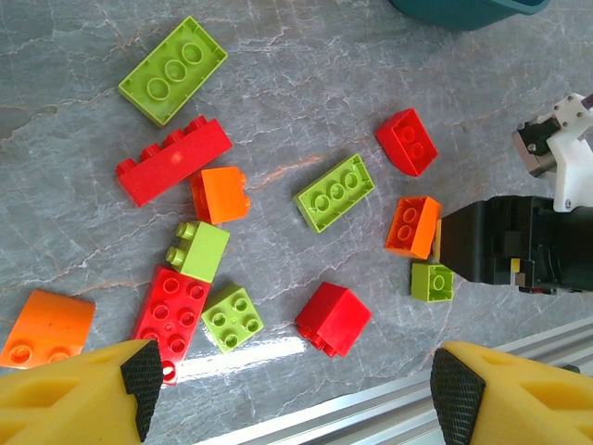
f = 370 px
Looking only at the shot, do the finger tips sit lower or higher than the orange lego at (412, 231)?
Lower.
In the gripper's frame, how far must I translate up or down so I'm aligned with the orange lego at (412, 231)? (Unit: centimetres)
6 cm down.
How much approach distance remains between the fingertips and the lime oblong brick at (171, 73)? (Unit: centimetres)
About 17 cm.
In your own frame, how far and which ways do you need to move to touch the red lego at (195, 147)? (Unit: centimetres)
6 cm left, 2 cm up, 13 cm forward.
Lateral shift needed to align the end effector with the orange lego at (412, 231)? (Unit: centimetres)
9 cm right.
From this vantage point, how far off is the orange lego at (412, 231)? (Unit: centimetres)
About 29 cm.
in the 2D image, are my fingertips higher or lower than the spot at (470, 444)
Higher.
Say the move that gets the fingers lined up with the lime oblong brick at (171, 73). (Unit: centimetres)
8 cm left, 6 cm up.
